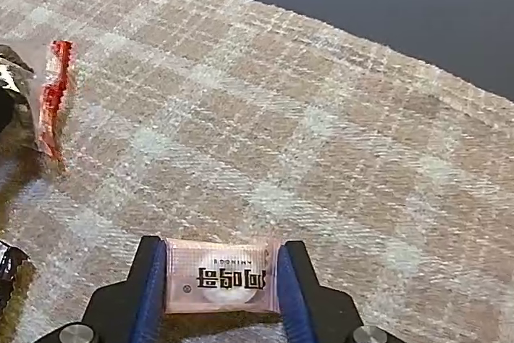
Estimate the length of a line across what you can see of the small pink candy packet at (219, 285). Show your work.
Actual size: about 2.1 cm
Endpoints: (219, 242), (220, 312)
Size in pixels = sqrt((220 - 219)^2 + (312 - 242)^2) = 70 px
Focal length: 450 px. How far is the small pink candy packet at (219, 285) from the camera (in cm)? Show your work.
Depth = focal length * actual size / size in pixels = 450 * 2.1 / 70 = 13.5 cm
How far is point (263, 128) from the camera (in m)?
0.165
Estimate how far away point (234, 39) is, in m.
0.193
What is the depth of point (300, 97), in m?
0.173
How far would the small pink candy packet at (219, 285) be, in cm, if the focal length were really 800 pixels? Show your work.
Depth = focal length * actual size / size in pixels = 800 * 2.1 / 70 = 24.0 cm
